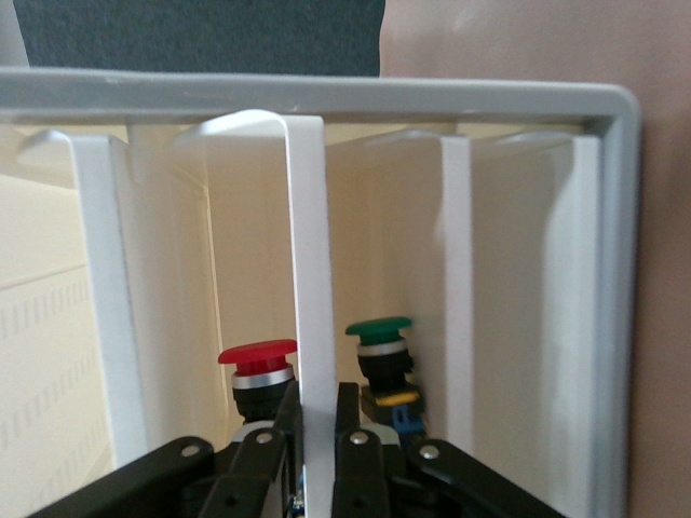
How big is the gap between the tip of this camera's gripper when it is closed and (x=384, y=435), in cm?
2.6

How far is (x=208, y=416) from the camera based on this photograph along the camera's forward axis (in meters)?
0.25

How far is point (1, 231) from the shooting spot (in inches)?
8.05

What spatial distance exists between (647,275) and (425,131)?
0.12 meters

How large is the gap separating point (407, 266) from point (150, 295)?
0.13 m

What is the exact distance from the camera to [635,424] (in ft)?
0.65

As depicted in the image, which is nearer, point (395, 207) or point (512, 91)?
point (512, 91)

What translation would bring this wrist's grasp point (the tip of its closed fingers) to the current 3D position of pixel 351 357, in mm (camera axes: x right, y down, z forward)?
(12, -3, 98)

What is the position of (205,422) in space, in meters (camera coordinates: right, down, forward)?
(-0.084, 0.093, 0.244)

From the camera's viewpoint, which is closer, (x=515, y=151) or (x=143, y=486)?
(x=143, y=486)

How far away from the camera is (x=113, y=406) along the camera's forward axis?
0.14m

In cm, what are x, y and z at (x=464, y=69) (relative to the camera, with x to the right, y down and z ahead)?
(9.4, -15.7, 33.6)

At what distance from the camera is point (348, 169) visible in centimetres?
29.0

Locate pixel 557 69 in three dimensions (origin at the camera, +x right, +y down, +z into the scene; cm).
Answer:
(11.9, -11.1, 23.7)

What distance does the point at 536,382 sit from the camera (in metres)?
0.23

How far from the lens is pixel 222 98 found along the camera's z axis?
0.457 feet

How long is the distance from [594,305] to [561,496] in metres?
0.11

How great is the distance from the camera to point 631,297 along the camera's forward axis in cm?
19.7

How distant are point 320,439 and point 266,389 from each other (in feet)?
0.17

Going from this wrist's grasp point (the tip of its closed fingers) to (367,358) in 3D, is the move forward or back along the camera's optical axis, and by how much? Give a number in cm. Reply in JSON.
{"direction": "forward", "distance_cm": 7.2}

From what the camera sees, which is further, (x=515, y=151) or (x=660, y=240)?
(x=515, y=151)

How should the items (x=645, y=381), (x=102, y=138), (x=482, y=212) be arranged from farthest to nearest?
(x=482, y=212)
(x=645, y=381)
(x=102, y=138)

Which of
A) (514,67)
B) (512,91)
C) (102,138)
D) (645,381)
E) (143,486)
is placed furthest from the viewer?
(514,67)

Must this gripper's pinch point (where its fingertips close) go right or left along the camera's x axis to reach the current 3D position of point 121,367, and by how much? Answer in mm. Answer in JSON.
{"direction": "left", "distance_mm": 68}

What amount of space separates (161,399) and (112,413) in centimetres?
2.2

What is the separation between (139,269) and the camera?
153 mm

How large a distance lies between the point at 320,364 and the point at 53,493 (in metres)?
0.19
